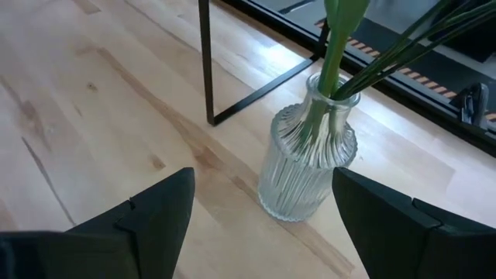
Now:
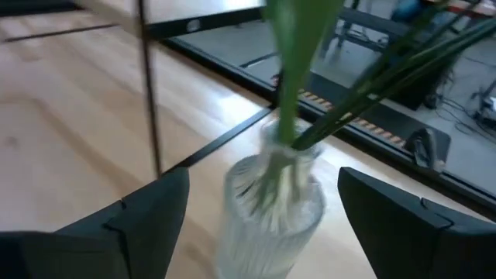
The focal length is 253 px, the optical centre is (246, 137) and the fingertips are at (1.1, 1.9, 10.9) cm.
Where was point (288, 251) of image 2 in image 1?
[323, 183]
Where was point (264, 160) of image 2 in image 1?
[306, 107]
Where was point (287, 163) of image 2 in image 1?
[326, 110]
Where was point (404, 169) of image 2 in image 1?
[447, 125]
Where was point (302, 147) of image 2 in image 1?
[341, 97]
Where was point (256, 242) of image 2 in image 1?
[296, 174]
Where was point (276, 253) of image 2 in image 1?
[312, 184]
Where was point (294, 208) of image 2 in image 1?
[330, 149]
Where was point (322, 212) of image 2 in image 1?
[355, 154]
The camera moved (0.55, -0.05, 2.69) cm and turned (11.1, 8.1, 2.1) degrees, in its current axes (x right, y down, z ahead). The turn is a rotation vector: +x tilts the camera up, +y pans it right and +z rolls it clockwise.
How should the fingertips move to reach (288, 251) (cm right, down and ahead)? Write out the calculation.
Same point in image 1: (323, 183)
Lens distortion: small
With the camera's turn undone = (323, 183) rotated by (-11.1, -8.1, -2.1) degrees = (291, 231)
Shift in y = 231 - 251 = -20 px
Pixels from centre = 231 - 137 = 94 px
Depth = (focal length · move down - pixels from centre · move ahead) / shift = (253 · (-0.05) - 94 · 2.69) / (-20) = (-12.65 - 252.86) / (-20) = -265.51 / (-20) = 13.3 cm
Right of the camera = (x - centre x) · depth / focal length = (288 - 246) · 13.3 / 253 = 2.2 cm
Down from the camera = (y - centre y) · depth / focal length = (251 - 137) · 13.3 / 253 = 6.0 cm
From the fingertips = (right, down, depth) - fingertips = (2.2, 6.0, 13.3) - (1.1, 1.9, 10.9) = (1.1, 4.1, 2.4) cm
Between the fingers? no
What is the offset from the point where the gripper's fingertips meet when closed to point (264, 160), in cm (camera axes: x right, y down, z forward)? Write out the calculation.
Same point in image 1: (306, 107)
Lens distortion: small
With the camera's turn undone = (306, 107) rotated by (-11.1, -8.1, -2.1) degrees = (269, 155)
Shift in x = 269 - 264 = 5 px, too small to triangulate
Depth by eye ≈ 12.4 cm
Right of the camera = (x - centre x) · depth / focal length = (264 - 246) · 12.4 / 253 = 0.9 cm
Down from the camera = (y - centre y) · depth / focal length = (160 - 137) · 12.4 / 253 = 1.1 cm
From the fingertips = (right, down, depth) - fingertips = (0.9, 1.1, 12.4) - (1.1, 1.9, 10.9) = (-0.2, -0.8, 1.5) cm
Between the fingers? no
